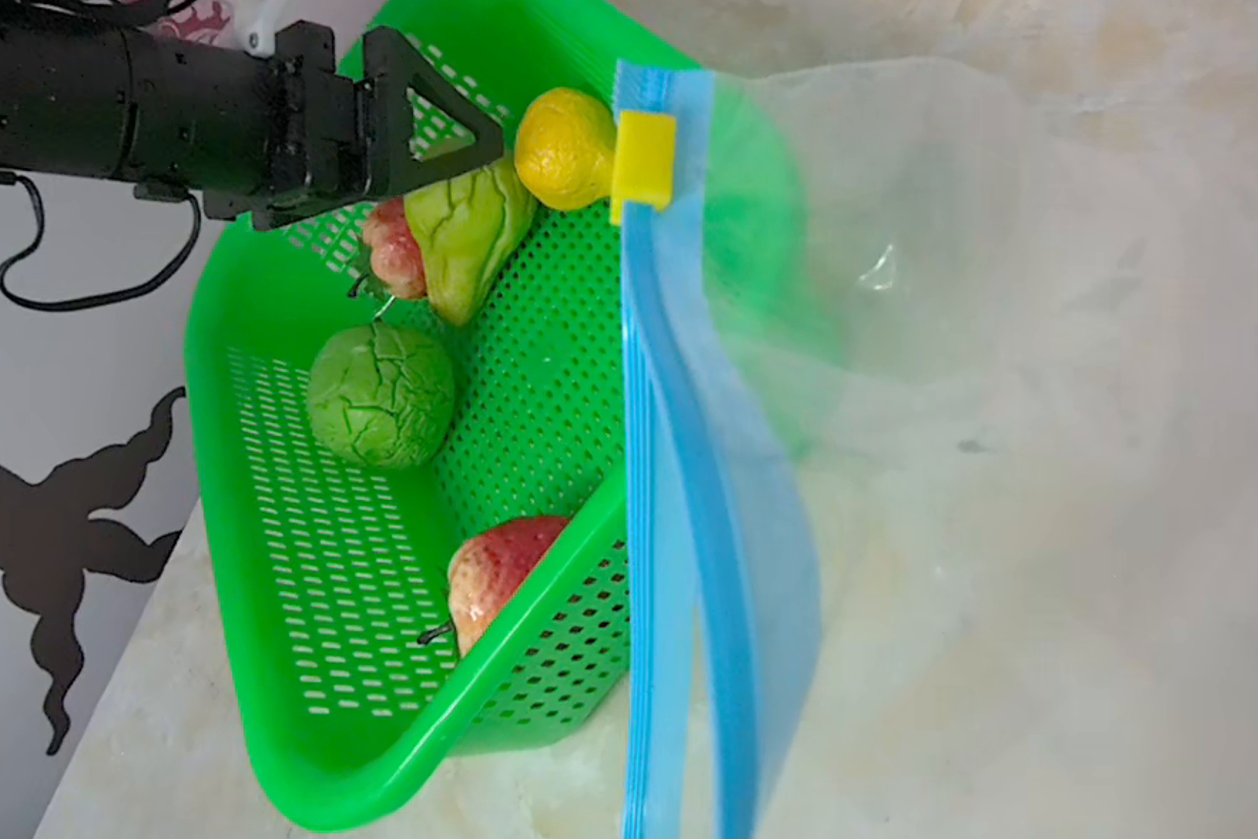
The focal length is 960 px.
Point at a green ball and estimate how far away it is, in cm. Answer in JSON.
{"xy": [378, 379], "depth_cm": 45.1}
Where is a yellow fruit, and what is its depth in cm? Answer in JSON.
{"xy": [569, 118], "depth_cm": 45.8}
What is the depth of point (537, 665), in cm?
30.2
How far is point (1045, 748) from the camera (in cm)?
26.6
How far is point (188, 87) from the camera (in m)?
0.367
